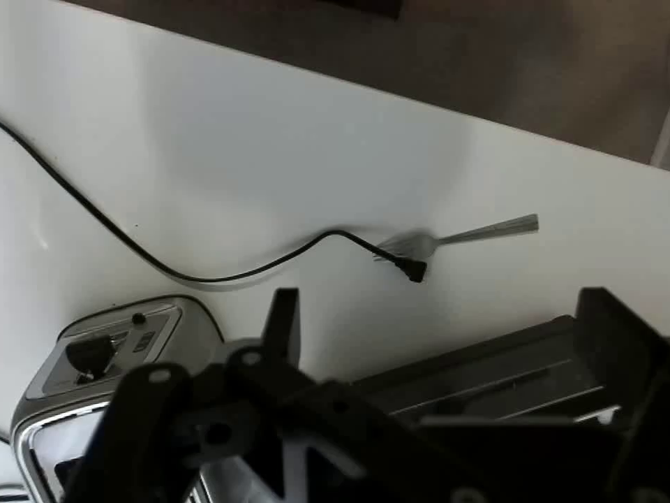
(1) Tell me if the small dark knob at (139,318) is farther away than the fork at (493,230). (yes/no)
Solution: No.
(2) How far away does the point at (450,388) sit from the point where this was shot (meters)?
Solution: 0.583 m.
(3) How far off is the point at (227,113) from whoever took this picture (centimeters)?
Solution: 54.8 cm.
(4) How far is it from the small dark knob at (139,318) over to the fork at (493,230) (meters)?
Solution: 0.411 m.
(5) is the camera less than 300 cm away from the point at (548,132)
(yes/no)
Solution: Yes.
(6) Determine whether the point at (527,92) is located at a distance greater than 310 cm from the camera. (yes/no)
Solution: No.
